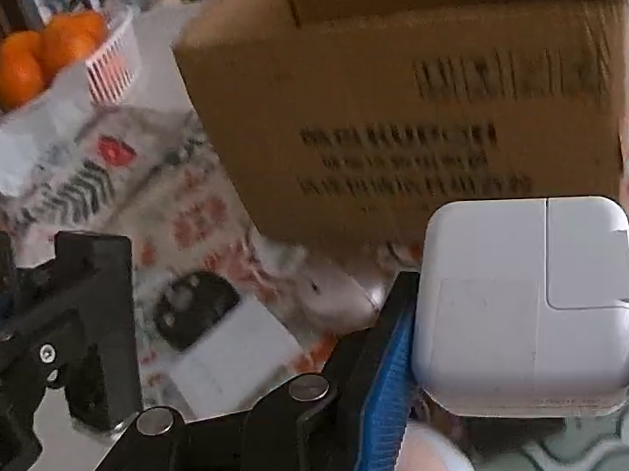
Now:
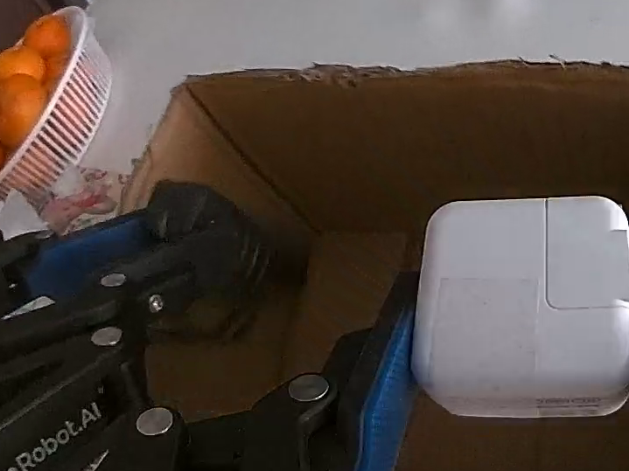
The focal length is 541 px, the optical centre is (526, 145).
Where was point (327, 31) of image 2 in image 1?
hidden
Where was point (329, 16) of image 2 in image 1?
hidden
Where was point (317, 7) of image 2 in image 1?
hidden
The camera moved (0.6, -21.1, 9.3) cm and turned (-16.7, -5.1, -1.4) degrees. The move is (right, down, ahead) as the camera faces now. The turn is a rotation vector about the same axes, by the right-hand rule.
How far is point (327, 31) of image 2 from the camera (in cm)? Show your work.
In image 1: hidden, so can't triangulate
Estimated depth ≈ 44.0 cm
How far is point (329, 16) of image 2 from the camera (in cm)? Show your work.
In image 1: hidden, so can't triangulate
Estimated depth ≈ 45.2 cm
